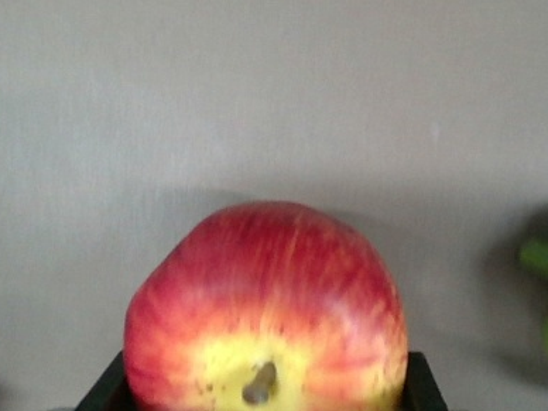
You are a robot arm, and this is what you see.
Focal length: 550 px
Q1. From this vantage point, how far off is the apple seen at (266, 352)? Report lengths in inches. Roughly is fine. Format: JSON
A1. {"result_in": 5}

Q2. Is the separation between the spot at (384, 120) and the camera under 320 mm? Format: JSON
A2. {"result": true}

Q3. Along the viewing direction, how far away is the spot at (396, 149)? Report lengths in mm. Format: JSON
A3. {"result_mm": 187}

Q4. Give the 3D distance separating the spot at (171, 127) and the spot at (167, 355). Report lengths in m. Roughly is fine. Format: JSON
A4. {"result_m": 0.09}

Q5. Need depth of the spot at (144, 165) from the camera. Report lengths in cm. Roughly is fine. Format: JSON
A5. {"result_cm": 19}

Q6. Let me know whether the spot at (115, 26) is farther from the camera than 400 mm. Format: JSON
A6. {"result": false}

